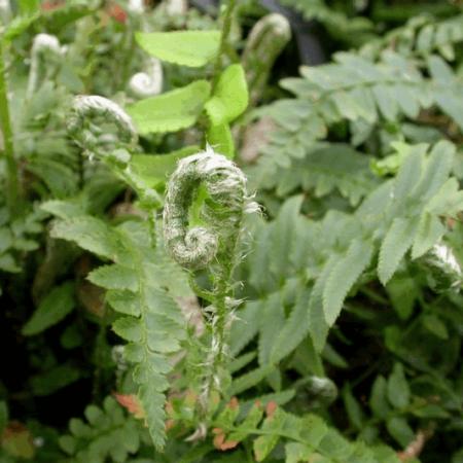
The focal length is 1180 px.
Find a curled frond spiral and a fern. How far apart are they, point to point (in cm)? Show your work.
Curled frond spiral: at (213, 209), depth ≈ 43.3 cm
Fern: at (137, 306), depth ≈ 48.0 cm
Gap across the image ≈ 5.0 cm
Depth gap = 48.0 - 43.3 = 4.7 cm
Distance = sqrt(gap across the image^2 + depth gap^2) = sqrt(5.0^2 + 4.7^2) = 6.9 cm
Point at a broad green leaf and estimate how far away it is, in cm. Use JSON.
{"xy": [181, 46], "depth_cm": 53.7}
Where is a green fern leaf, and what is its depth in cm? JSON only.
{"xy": [318, 308], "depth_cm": 50.9}
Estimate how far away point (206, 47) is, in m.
0.538
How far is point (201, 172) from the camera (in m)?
0.417
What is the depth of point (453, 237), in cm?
52.4
